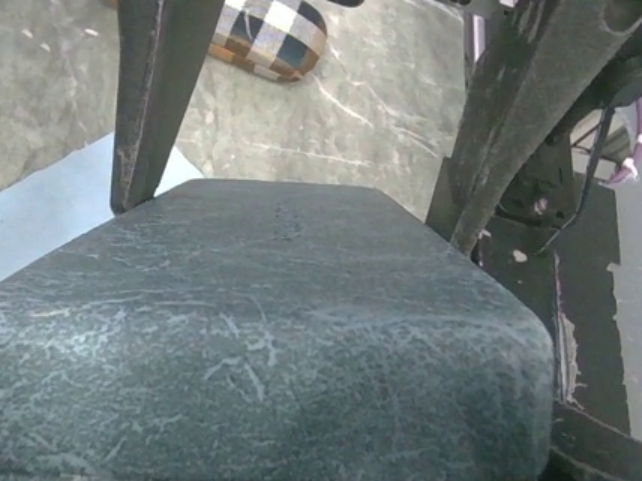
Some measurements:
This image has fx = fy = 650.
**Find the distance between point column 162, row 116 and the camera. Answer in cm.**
14.7 cm

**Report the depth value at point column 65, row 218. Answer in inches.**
14.6 in

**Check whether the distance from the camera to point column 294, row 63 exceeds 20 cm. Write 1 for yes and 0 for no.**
1

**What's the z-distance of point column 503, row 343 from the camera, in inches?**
2.6 in

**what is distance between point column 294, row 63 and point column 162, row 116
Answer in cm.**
30.1 cm

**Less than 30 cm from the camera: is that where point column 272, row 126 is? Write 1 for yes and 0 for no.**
0

